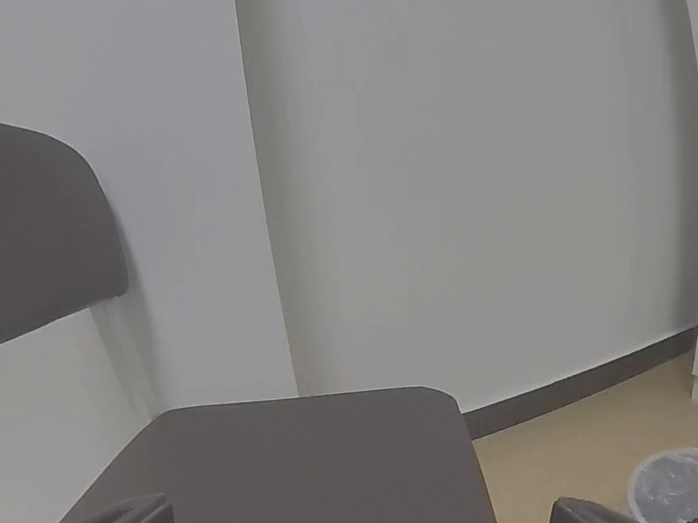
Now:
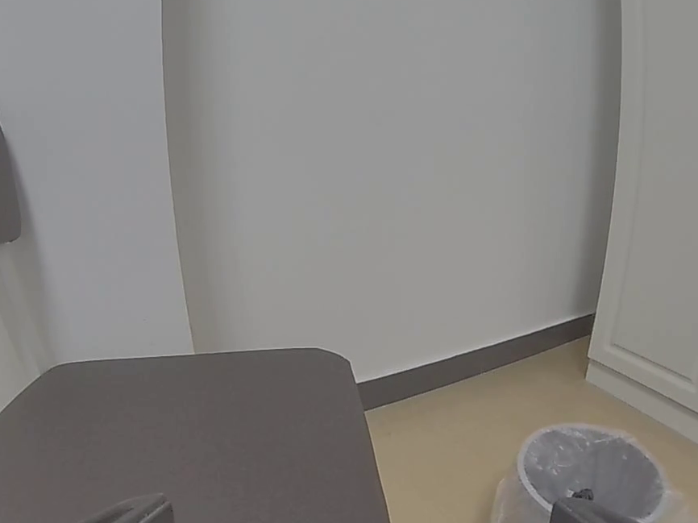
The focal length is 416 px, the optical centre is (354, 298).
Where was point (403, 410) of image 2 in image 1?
[508, 440]
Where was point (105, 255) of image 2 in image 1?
[210, 305]
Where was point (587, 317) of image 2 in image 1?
[688, 332]
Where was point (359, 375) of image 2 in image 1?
[464, 407]
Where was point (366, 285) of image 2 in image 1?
[461, 316]
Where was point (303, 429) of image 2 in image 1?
[413, 470]
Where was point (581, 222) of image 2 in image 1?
[675, 231]
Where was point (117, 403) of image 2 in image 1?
[228, 447]
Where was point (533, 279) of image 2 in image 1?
[631, 296]
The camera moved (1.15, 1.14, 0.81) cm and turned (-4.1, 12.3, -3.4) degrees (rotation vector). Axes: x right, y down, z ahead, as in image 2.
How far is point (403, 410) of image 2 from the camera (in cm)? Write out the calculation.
Match in image 1: (508, 440)
Lens distortion: too large to triangulate
Depth ≈ 109.8 cm
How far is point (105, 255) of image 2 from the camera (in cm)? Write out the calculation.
Match in image 1: (210, 305)
Lens distortion: too large to triangulate
Depth ≈ 47.4 cm
